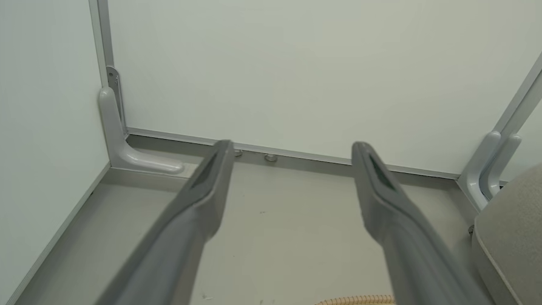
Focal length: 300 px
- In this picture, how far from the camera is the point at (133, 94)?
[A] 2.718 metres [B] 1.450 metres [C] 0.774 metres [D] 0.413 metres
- [C]
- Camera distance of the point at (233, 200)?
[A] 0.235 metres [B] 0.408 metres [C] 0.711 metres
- [C]
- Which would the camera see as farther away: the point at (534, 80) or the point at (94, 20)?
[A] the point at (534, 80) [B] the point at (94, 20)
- [A]
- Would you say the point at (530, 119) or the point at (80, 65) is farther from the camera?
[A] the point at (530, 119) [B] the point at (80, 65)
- [A]
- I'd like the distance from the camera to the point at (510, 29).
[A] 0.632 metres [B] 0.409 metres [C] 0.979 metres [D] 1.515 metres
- [A]
